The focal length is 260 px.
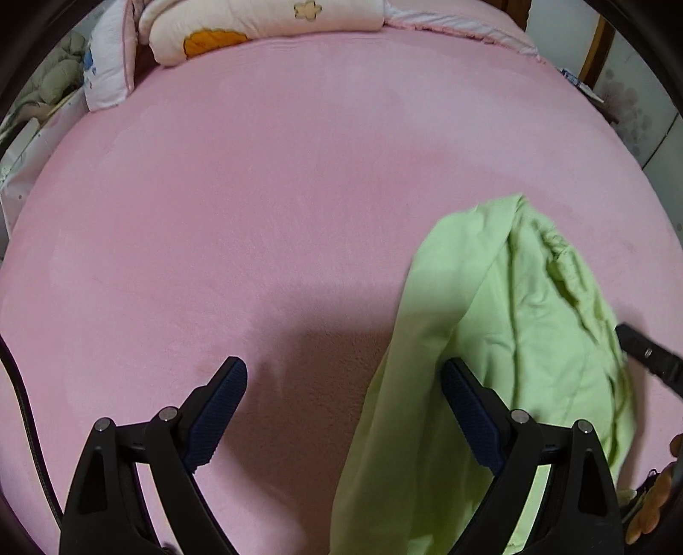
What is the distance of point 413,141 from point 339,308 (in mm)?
178

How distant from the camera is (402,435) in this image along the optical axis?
94 mm

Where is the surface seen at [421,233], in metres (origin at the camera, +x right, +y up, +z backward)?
(0.056, 0.039, -0.174)

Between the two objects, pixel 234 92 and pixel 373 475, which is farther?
pixel 234 92

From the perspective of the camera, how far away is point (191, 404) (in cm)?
7.6

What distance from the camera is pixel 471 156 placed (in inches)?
8.20

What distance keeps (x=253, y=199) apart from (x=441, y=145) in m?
0.181

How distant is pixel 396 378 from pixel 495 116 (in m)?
0.353

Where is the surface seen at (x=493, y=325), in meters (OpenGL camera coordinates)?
(0.076, -0.018, -0.114)

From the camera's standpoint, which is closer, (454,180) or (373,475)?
(373,475)

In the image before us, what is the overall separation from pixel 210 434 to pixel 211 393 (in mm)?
16

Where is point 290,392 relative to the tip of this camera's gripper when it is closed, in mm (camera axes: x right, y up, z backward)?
(-28, -23, -6)

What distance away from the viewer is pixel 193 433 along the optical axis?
6.3 cm

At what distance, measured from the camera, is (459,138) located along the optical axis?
0.220m

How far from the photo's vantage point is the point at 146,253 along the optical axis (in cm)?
17.4

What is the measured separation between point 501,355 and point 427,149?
19.2 cm

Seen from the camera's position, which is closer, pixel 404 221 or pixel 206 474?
pixel 206 474

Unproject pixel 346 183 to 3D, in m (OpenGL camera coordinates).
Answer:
(0.005, 0.081, -0.191)

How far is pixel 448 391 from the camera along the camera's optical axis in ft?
0.326

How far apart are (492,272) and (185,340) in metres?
0.191

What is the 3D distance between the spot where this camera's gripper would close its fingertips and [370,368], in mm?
22

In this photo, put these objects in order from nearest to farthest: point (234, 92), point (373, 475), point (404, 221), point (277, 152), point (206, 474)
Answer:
point (373, 475), point (206, 474), point (404, 221), point (277, 152), point (234, 92)

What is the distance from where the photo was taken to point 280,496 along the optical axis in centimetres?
11.2

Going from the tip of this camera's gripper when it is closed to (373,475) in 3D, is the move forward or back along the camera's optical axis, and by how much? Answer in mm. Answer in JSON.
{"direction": "back", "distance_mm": 43}

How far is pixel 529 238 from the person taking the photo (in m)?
0.123

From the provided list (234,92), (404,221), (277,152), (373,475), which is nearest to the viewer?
(373,475)

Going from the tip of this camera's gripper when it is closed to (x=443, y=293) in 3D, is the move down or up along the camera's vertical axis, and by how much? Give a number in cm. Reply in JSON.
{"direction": "up", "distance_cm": 3.3}
